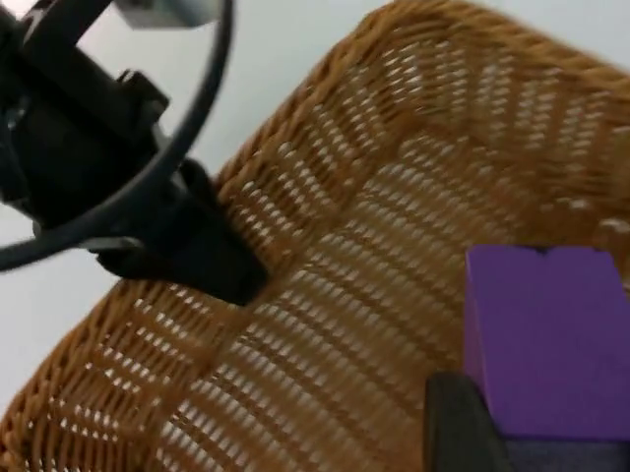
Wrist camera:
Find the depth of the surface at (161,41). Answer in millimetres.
Approx. 549 mm
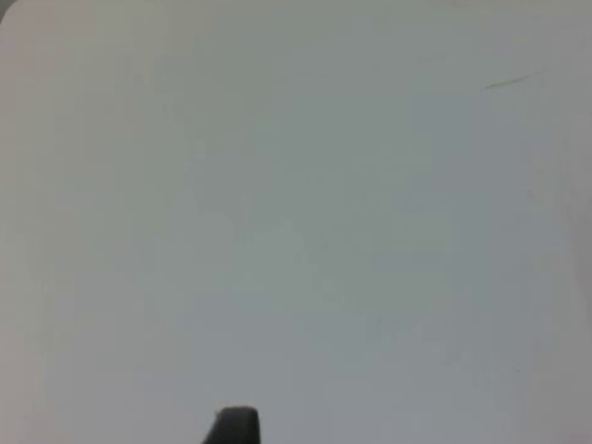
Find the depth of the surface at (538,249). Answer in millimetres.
Approx. 509 mm
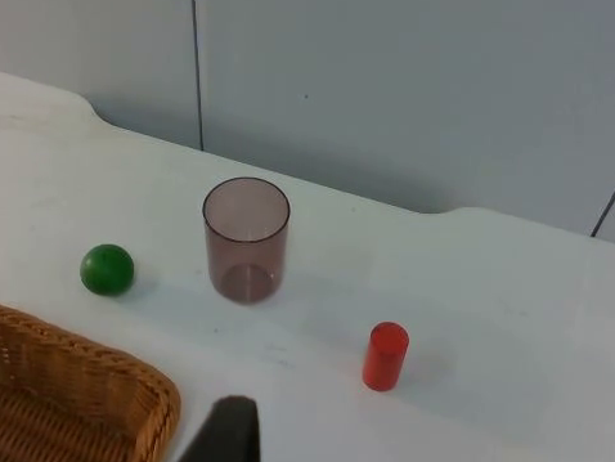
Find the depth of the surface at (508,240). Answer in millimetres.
Approx. 755 mm
